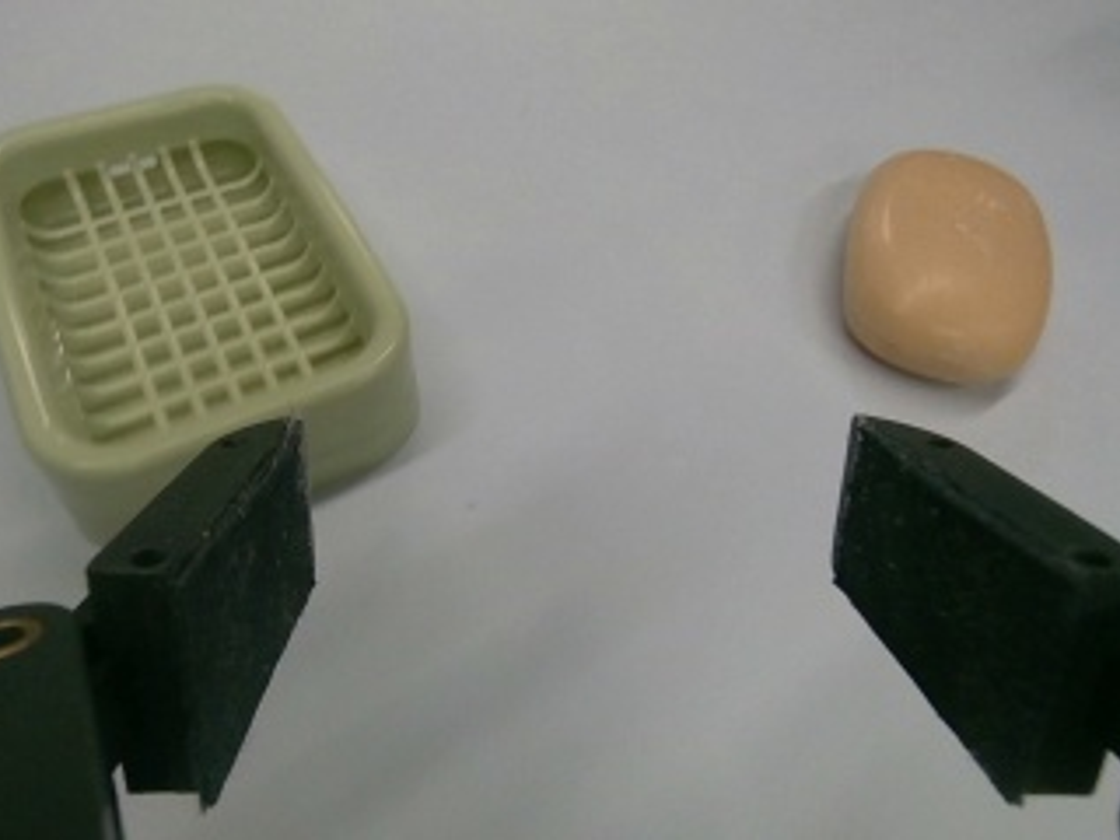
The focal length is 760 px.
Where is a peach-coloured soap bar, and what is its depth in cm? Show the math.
Pixel: (950, 236)
Edges: (849, 254), (1050, 280)
Size in pixels = √((1050 - 849)² + (280 - 254)²) = 203 px
Actual size ≈ 5.5 cm
Distance = focal length × actual size / size in pixels = 760 × 5.5 / 203 = 20.6 cm
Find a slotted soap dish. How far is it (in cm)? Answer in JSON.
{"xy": [197, 313], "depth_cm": 19.0}
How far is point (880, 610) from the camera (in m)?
0.090
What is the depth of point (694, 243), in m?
0.242
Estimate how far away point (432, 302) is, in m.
0.221
